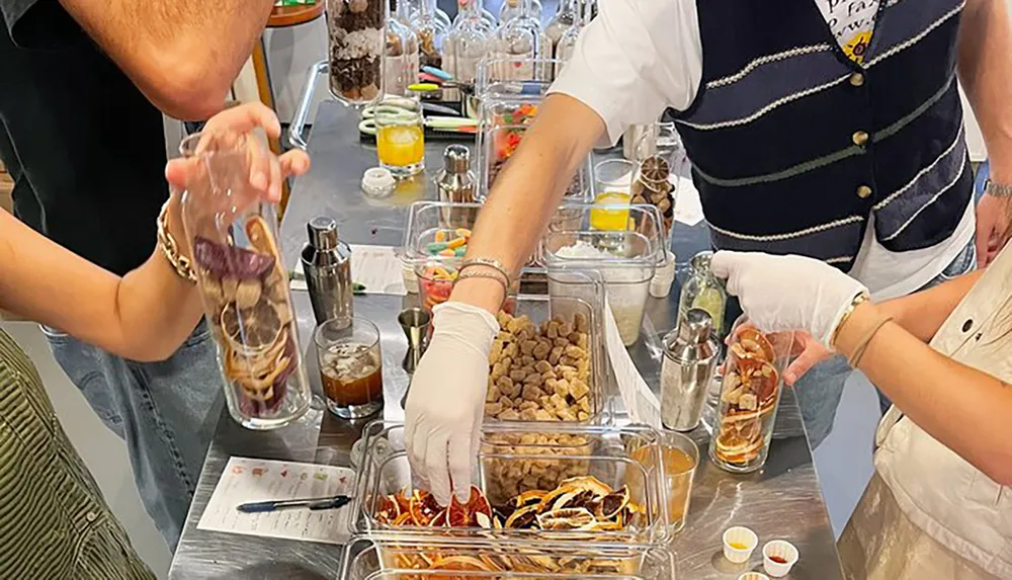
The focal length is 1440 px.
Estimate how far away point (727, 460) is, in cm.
166.8
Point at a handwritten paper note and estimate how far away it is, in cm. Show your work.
Pixel: (276, 488)
Edges: (212, 498), (351, 508)
Span in pixels = sqrt((351 - 212)**2 + (508 - 498)**2) = 139 px
Real span ~ 15.8 cm
Distance from the camera = focal length * real span / span in pixels = 1440 * 15.8 / 139 = 163.7 cm
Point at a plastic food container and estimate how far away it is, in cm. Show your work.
Pixel: (518, 476)
Edges: (357, 491), (661, 476)
Span in pixels = sqrt((661 - 357)**2 + (491 - 476)**2) = 304 px
Real span ~ 32.2 cm
Distance from the camera = focal length * real span / span in pixels = 1440 * 32.2 / 304 = 152.5 cm
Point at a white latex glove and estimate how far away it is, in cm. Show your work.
Pixel: (449, 399)
Edges: (439, 504), (464, 304)
Span in pixels = sqrt((464 - 439)**2 + (504 - 304)**2) = 202 px
Real span ~ 20.9 cm
Distance from the camera = focal length * real span / span in pixels = 1440 * 20.9 / 202 = 149.0 cm
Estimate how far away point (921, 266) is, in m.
1.898
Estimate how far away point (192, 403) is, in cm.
198.9
